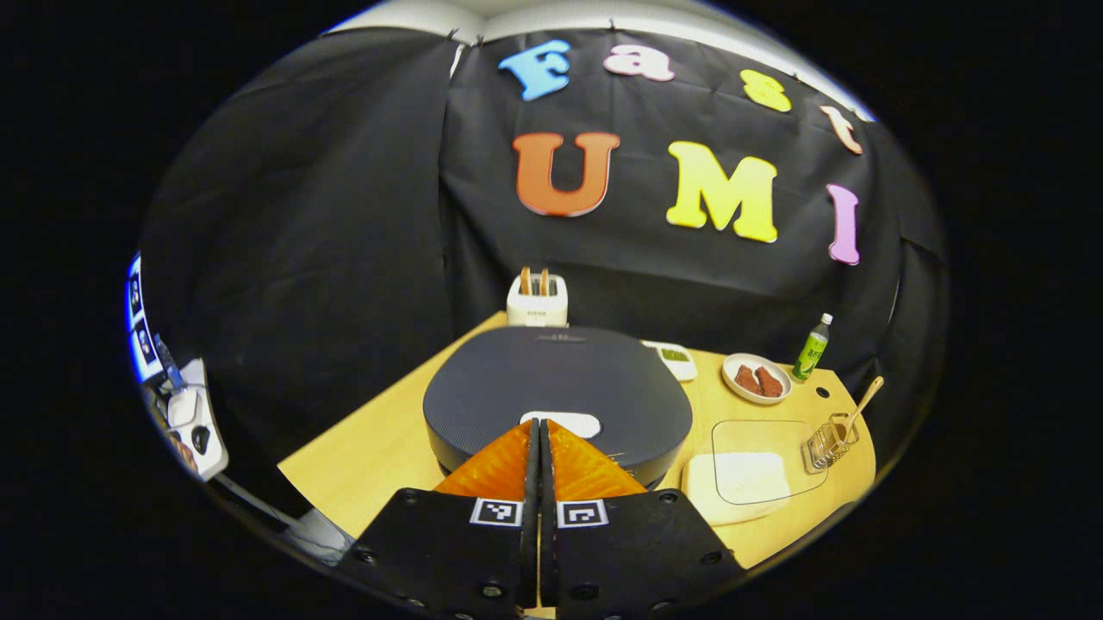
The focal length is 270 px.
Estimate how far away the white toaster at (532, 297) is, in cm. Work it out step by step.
Actual size ~ 11.5 cm
Endpoints: (507, 297), (567, 297)
Apparent size = 567 - 507 = 60 px
Distance = focal length * actual size / apparent size = 270 * 11.5 / 60 = 51.8 cm
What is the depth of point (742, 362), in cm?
55.5
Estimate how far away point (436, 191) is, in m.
0.747
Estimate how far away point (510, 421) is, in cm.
15.6
